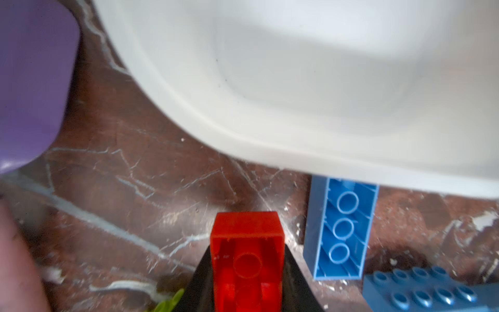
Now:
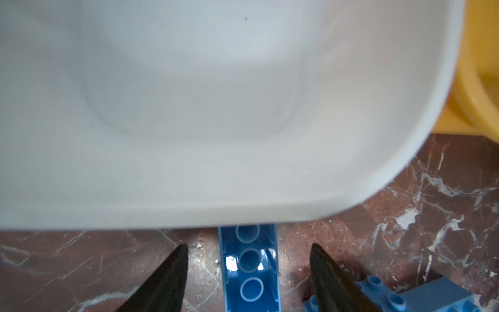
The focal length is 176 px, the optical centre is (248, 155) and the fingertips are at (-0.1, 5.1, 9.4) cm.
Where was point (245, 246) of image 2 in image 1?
[342, 216]
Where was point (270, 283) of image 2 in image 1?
[353, 251]
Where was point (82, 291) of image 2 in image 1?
[189, 228]
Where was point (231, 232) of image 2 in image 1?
[332, 201]
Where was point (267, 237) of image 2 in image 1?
[358, 211]
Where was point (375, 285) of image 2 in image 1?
[440, 274]
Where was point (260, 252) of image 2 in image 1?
[353, 223]
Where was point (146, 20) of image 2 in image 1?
out of view
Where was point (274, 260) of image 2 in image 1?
[365, 233]
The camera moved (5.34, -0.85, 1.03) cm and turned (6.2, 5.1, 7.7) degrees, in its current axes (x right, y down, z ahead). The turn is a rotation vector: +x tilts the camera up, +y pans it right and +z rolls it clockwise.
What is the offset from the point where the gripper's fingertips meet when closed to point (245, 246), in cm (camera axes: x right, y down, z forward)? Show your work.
In image 1: (342, 216)
Lens distortion: small
With the camera's turn undone = (342, 216) rotated by (-6.2, -5.1, -7.7) degrees = (334, 223)
Shift in x = 334 - 245 = 89 px
Pixels from centre = 334 - 248 = 86 px
Depth = (focal length * move right - pixels from centre * move ahead) / shift = (176 * 5.34 - 86 * 1.03) / 89 = (939.84 - 88.58) / 89 = 851.26 / 89 = 9.6 cm
Right of the camera: about -0.2 cm
Down from the camera: about 4.7 cm
Offset = (right, down, depth) - fingertips = (-0.2, 4.7, 9.6) - (-0.1, 5.1, 9.4) = (-0.1, -0.4, 0.2) cm
Would the fingertips close on that exact spot? yes
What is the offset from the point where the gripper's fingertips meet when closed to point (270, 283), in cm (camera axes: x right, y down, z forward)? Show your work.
In image 1: (353, 251)
Lens distortion: small
With the camera's turn undone = (353, 251) rotated by (-6.2, -5.1, -7.7) degrees = (351, 257)
Shift in x = 351 - 270 = 81 px
Pixels from centre = 351 - 248 = 103 px
Depth = (focal length * move right - pixels from centre * move ahead) / shift = (176 * 5.34 - 103 * 1.03) / 81 = (939.84 - 106.09) / 81 = 833.75 / 81 = 10.3 cm
Right of the camera: about 1.3 cm
Down from the camera: about 7.0 cm
Offset = (right, down, depth) - fingertips = (1.3, 7.0, 10.3) - (-0.1, 5.1, 9.4) = (1.4, 1.9, 0.9) cm
Would the fingertips close on that exact spot? no
